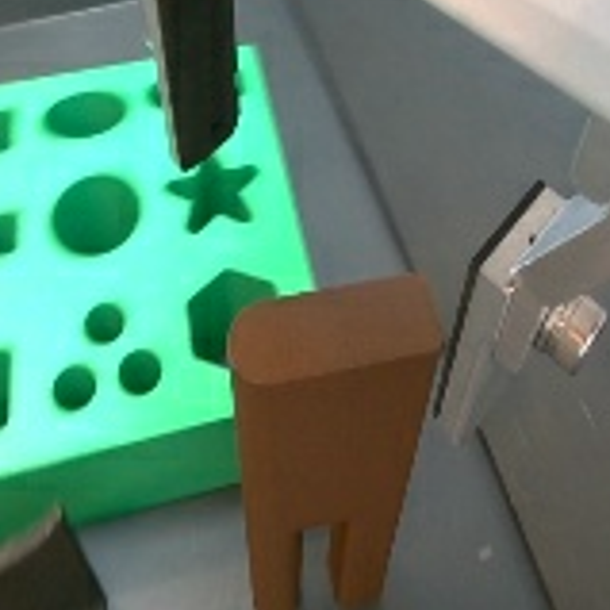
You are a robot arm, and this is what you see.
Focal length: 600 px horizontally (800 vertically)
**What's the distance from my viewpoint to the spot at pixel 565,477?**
29.0 centimeters.

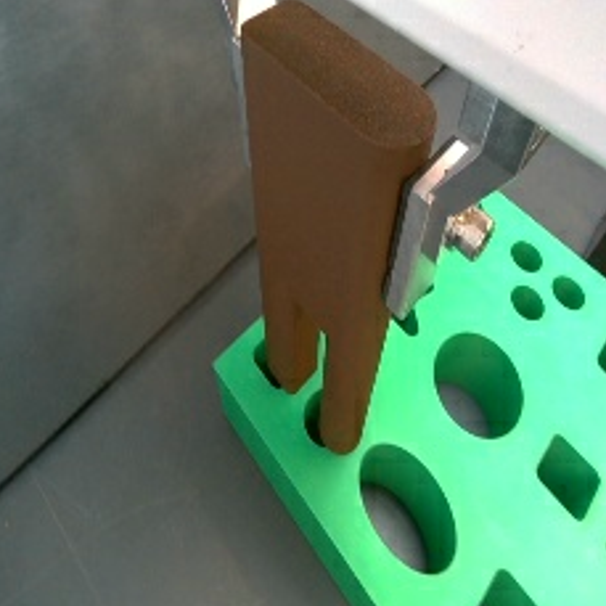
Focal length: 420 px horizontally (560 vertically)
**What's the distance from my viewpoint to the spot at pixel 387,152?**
10.3 centimeters.

